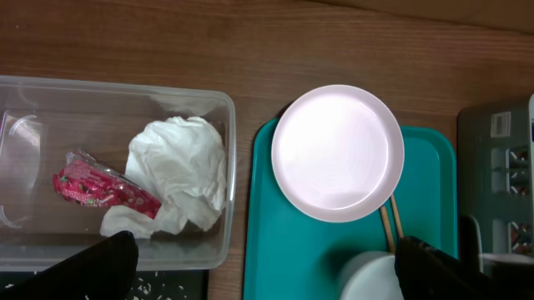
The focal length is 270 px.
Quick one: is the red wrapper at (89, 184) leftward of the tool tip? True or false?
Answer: True
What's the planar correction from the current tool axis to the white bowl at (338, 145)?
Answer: 10.1 centimetres right; 9.2 centimetres down
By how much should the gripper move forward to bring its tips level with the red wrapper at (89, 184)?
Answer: 20.4 centimetres
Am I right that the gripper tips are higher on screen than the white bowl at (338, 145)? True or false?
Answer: False
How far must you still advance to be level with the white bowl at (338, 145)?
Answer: 28.3 centimetres
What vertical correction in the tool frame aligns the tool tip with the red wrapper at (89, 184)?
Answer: 10.7 centimetres down
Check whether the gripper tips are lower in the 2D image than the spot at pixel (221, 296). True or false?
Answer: False
